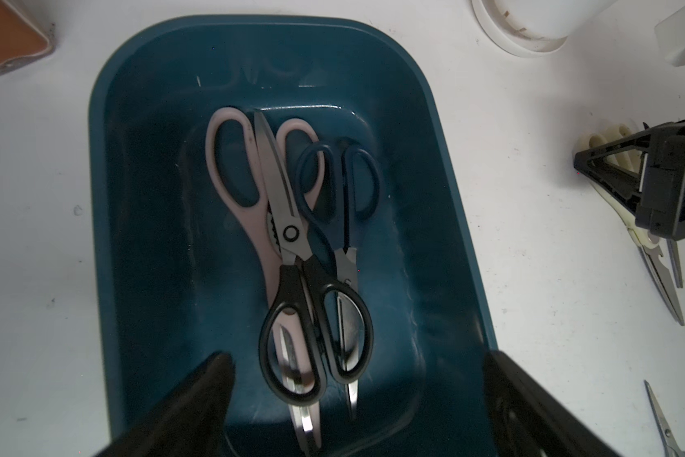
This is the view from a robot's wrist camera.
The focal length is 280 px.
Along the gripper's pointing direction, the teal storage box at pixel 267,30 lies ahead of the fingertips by eleven centimetres.
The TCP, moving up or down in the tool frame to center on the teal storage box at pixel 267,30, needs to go ten centimetres up.
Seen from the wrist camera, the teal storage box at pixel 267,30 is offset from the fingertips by five centimetres to the left.
